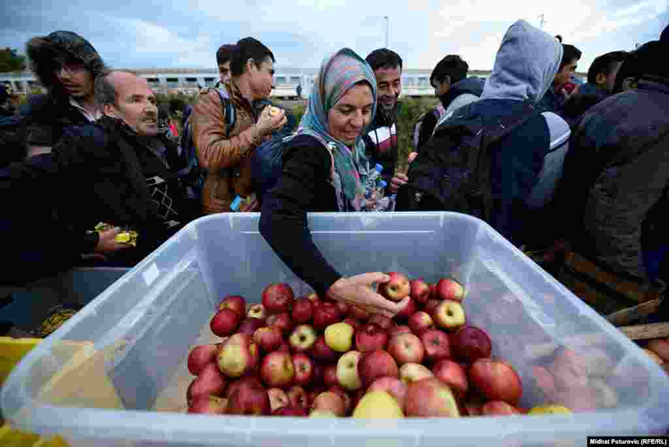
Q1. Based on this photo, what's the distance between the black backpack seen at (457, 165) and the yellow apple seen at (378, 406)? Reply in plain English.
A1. Approximately 63.6 cm.

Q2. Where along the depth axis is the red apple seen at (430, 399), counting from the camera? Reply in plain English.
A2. About 60.2 cm.

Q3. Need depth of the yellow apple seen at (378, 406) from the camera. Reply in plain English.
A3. The camera is 60.3 cm from the yellow apple seen at (378, 406).

